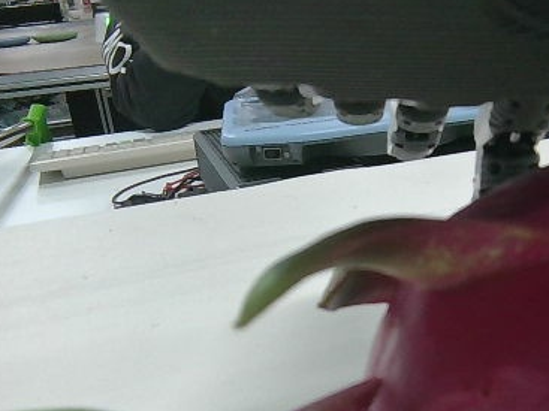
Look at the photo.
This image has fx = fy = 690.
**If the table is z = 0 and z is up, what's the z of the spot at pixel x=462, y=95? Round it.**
13 centimetres

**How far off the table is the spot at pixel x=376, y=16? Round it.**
14 centimetres

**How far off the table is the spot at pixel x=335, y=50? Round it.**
13 centimetres

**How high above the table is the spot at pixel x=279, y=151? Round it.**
0 centimetres

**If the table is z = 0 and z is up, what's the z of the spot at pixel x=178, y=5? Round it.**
14 centimetres

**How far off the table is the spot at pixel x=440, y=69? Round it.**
13 centimetres

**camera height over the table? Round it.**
14 centimetres

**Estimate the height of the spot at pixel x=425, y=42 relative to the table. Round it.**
13 centimetres

